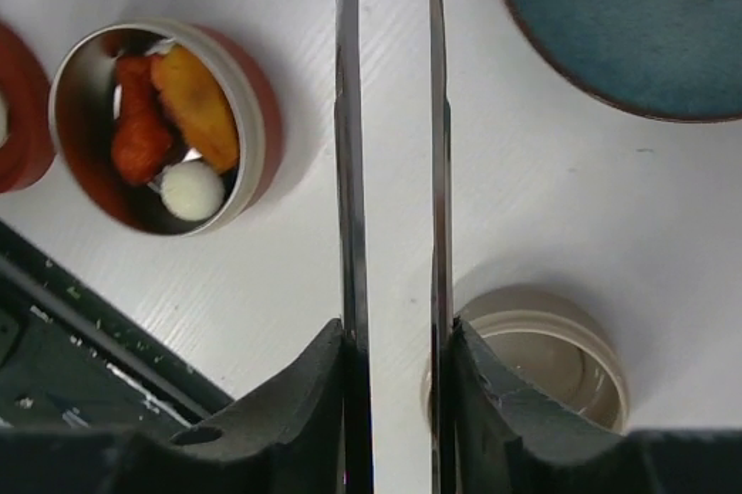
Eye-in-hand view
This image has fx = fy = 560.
Input: If the gripper's shell got scuffed by the red lid, which side, right or left in the camera's view, would the scuff most likely be on?
Output: Left.
Input: Would taping a card over the right half of the image leave the red lid mostly uncovered?
Output: Yes.
Input: If someone blew on the dark blue plate @ (638, 33) from the side facing the middle of the photo, which way would it drift in the image, left or right?
Output: Right.
